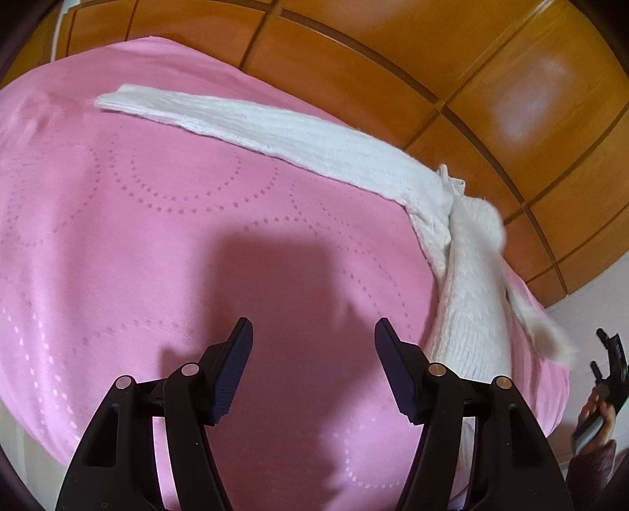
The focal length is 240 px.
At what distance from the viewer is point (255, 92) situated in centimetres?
31.8

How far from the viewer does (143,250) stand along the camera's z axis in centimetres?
11.3

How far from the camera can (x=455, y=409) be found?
0.053 m

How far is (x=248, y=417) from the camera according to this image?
100mm

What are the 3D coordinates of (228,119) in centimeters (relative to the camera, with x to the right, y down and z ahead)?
(-8.9, -14.8, 20.7)

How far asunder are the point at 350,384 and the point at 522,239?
0.720 m

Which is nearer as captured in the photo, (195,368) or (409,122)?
(195,368)

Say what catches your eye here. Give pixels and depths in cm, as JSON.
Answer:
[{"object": "white knitted garment", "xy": [299, 138], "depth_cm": 24.8}]

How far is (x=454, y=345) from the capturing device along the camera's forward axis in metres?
0.175

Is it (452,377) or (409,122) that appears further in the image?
(409,122)

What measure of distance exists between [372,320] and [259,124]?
0.228m

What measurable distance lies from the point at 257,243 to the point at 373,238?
0.113m

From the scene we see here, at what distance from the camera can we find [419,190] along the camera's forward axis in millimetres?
289

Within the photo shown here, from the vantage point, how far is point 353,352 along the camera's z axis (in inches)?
5.90

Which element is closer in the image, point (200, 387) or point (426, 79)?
point (200, 387)

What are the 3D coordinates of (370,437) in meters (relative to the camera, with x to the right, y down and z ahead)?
(0.034, 0.109, 0.121)

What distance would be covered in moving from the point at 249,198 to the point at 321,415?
0.152 meters

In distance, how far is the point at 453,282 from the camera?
22.3 centimetres
